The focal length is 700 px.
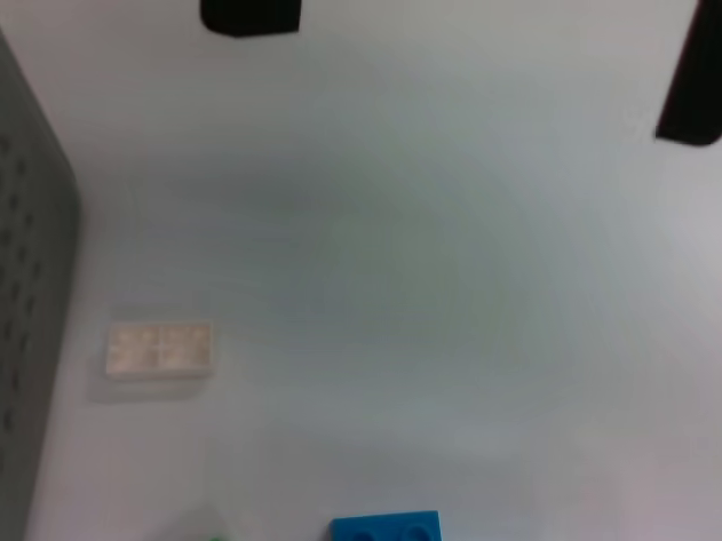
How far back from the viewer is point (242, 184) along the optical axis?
0.817 ft

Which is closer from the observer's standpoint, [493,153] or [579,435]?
[579,435]

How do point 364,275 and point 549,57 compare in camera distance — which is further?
point 549,57

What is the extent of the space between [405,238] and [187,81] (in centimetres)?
10.3

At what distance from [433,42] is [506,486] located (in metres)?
0.17

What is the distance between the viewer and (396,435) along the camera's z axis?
0.22 metres

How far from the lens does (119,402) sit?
0.715 ft

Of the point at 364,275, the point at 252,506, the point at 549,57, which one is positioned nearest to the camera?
the point at 252,506

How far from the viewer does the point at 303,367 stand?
22.5 cm

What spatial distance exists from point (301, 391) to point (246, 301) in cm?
3.6

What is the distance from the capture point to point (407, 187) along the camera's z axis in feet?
0.83

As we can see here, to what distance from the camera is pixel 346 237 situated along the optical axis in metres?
0.24

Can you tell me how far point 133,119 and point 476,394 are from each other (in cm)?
15.7

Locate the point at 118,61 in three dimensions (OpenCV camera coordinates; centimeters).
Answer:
(-9.2, -7.9, 26.6)

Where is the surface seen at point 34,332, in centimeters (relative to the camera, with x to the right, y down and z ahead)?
(-9.0, 1.7, 19.3)

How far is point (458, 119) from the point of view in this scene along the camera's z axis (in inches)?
10.43

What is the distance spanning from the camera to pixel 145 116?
25.7 centimetres

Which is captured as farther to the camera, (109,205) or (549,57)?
(549,57)

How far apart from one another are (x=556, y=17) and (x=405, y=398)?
0.556 ft

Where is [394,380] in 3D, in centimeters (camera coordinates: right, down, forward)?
(1.1, 3.6, 22.5)

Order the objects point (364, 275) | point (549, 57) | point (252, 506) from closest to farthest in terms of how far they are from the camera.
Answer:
point (252, 506)
point (364, 275)
point (549, 57)

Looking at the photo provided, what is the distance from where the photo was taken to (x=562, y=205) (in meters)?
0.25

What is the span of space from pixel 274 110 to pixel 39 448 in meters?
0.14
